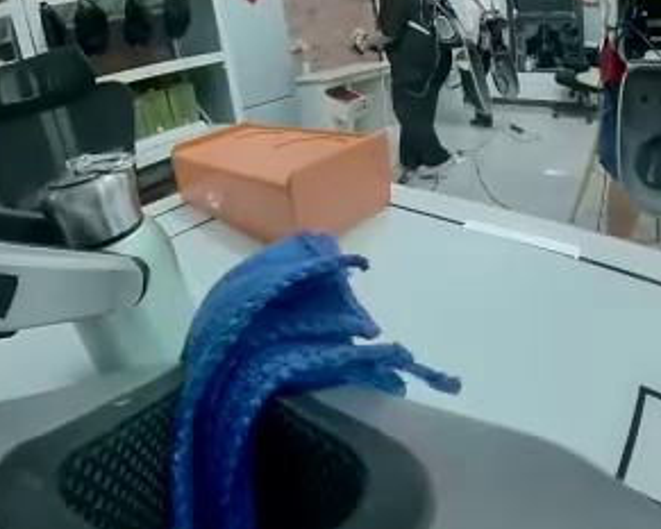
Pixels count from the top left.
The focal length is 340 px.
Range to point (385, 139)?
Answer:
about 34.6cm
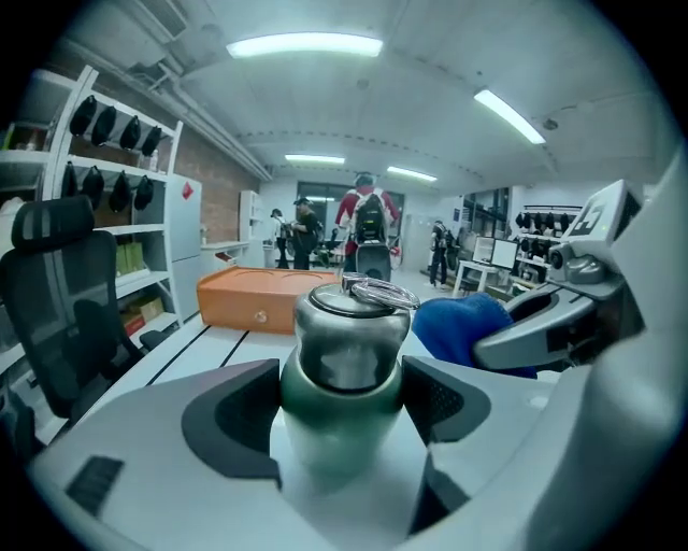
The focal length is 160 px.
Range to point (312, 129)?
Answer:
about 239.1cm
